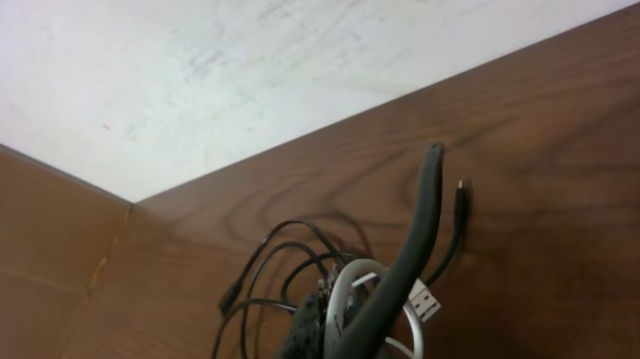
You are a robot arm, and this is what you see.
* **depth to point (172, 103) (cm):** 51
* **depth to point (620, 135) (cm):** 22
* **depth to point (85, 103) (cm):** 57
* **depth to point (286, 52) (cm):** 38
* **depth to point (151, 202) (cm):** 85
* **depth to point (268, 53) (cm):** 38
